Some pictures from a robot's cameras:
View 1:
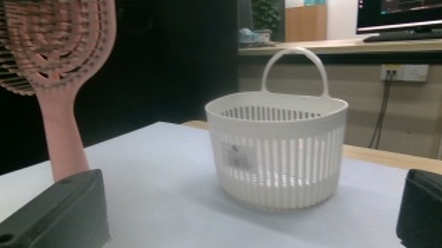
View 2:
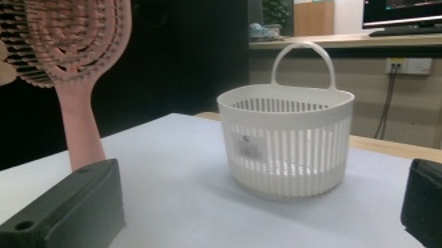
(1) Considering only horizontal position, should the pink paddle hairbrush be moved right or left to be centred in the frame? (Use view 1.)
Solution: right
